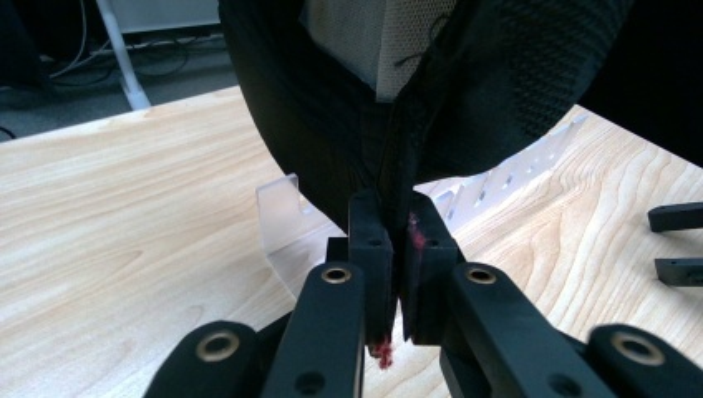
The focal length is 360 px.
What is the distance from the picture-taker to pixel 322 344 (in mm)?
55

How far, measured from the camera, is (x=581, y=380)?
0.161ft

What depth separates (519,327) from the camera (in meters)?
0.059

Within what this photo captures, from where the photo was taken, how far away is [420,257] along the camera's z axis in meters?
0.080

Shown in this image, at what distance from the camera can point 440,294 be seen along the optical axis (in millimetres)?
83

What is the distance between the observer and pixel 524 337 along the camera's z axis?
5.7cm

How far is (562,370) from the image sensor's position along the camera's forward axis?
0.165 feet

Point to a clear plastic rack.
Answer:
(282, 218)

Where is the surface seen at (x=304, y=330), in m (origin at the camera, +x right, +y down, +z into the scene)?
(-0.008, 0.021, 0.058)

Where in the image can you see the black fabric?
(514, 92)

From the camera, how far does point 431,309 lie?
84 mm

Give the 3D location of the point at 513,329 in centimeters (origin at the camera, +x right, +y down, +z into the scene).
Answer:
(2.6, 2.1, 5.8)
